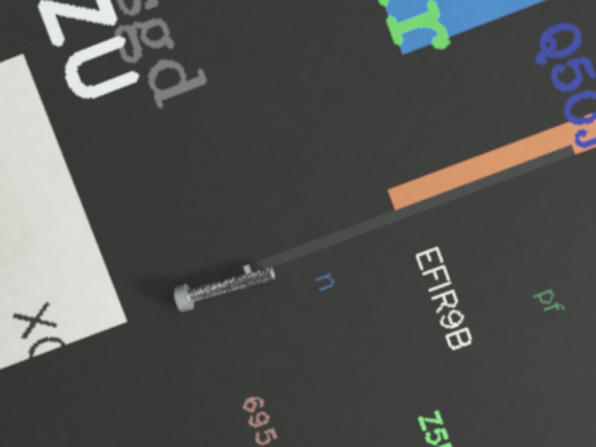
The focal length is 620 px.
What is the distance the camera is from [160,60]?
232 millimetres

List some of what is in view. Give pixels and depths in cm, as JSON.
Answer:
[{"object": "bolt", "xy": [218, 288], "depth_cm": 22.8}]

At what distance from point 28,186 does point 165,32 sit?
0.253ft

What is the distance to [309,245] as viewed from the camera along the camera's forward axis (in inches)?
9.10

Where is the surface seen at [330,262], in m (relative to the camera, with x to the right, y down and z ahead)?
(0.012, 0.015, 0.231)

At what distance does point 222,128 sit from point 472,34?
0.098 m

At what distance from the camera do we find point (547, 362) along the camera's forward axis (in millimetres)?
227

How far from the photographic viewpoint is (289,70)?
0.751ft

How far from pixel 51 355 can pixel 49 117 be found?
9.0 cm

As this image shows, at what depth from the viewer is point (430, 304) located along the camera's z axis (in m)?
0.229

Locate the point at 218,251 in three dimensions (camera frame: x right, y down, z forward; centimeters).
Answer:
(-3.0, 1.0, 23.4)

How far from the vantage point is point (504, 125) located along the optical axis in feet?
0.736

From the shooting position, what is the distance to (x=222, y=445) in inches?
9.32

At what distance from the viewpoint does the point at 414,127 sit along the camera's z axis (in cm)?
22.7

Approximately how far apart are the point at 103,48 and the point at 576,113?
176 millimetres
